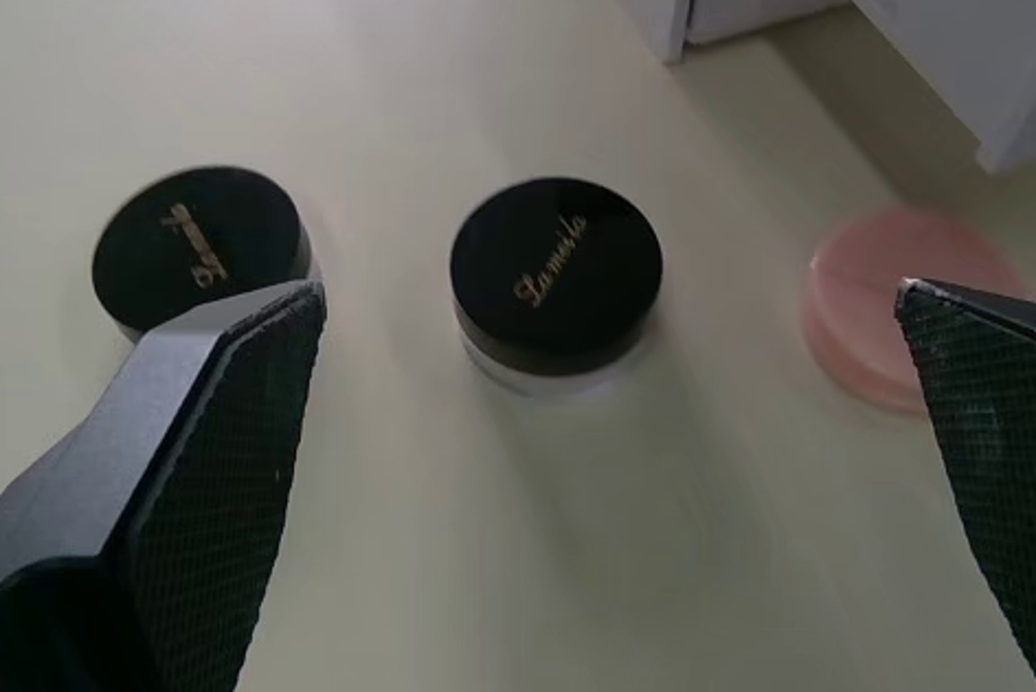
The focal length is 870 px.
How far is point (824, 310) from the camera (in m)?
0.219
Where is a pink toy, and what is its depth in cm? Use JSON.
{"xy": [892, 244], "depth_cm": 22.9}
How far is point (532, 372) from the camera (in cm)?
20.7
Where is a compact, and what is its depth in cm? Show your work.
Position in the image: (209, 233)
Endpoints: (93, 279), (293, 205)
Size in the image = √((293 − 93)² + (279 − 205)²) = 213 px
Physical size ≈ 5.0 cm
Depth = focal length × physical size / size in the image = 870 × 5.0 / 213 = 20.4 cm
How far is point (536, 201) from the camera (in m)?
0.220
